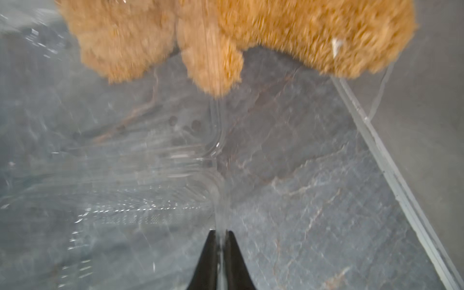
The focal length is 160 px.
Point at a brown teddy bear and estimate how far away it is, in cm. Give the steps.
Position in the image: (345, 37)
Edges: (81, 48), (403, 48)
Size in pixels = 403 - 81 = 322 px
True size ≈ 28.2 cm
Distance = focal length · true size / size in pixels = 160 · 28.2 / 322 = 14.0 cm
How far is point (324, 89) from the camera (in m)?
0.21
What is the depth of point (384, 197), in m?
0.18
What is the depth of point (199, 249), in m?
0.16
